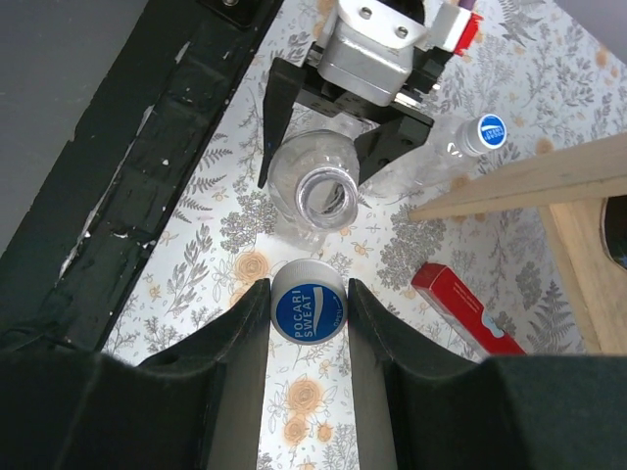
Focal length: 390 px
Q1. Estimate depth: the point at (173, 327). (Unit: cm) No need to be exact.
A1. 43 cm from the camera.

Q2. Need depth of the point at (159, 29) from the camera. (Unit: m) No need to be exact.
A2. The point at (159, 29) sits about 0.43 m away.

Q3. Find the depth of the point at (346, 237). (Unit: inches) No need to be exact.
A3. 20 in or so.

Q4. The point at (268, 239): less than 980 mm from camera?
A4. yes

